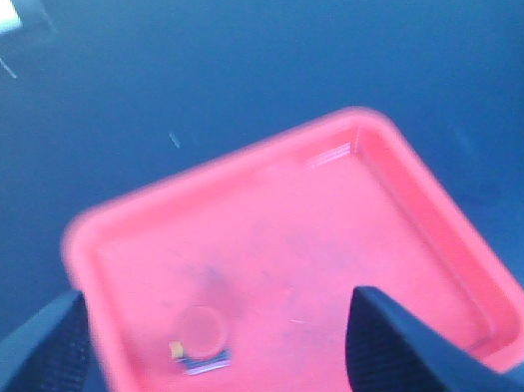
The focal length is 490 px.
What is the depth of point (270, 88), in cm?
57.5
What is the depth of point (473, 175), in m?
0.51
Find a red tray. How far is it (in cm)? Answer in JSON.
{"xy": [263, 235], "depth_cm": 47.5}
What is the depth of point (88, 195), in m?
0.51
